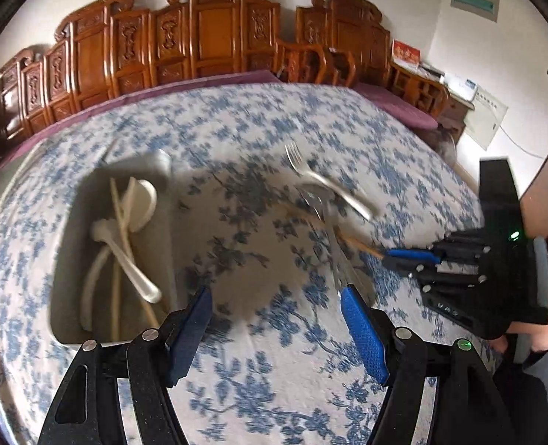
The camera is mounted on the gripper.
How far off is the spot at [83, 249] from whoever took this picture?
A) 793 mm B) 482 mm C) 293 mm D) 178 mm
D
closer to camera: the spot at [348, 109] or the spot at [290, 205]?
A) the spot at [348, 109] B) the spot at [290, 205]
B
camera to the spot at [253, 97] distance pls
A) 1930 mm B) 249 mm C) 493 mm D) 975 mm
C
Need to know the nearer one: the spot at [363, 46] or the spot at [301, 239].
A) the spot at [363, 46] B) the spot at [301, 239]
B
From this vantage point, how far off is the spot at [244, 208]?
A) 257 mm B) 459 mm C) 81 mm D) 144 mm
A
